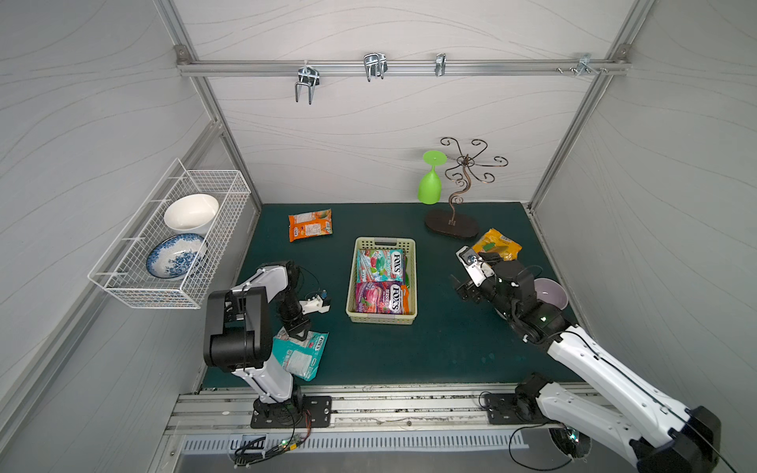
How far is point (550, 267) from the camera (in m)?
1.06
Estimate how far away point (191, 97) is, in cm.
84.8
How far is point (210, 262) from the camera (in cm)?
64.0
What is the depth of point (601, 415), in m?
0.54
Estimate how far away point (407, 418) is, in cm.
74.2
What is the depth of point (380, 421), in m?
0.74
